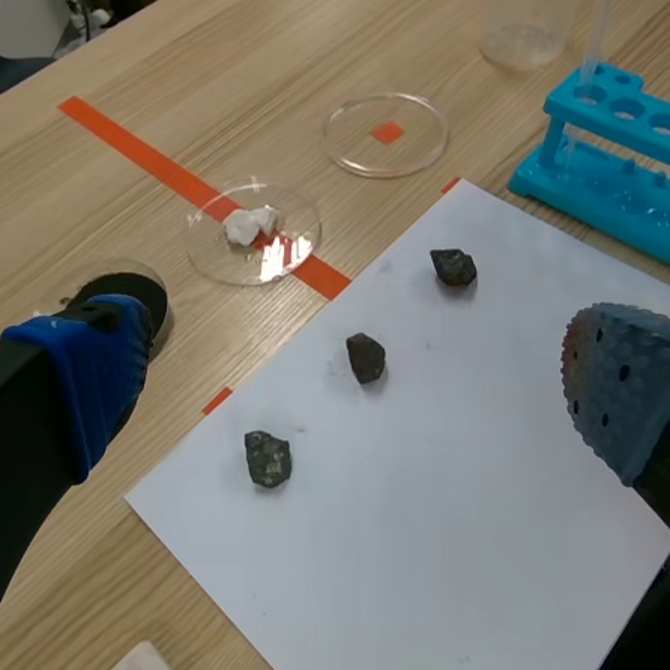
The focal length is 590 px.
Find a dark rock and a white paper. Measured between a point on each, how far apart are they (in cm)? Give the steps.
Dark rock: pixel (266, 452), depth ≈ 29.2 cm
White paper: pixel (446, 528), depth ≈ 28.0 cm
Offset in the image plane ≈ 9.2 cm
Depth offset = 29.2 - 28.0 = 1.2 cm
Straight-line distance = √(offset in the image plane² + depth offset²) = √(9.2² + 1.2²) = 9.3 cm
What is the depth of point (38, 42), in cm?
178.4
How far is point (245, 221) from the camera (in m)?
0.39
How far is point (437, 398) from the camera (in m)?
0.32
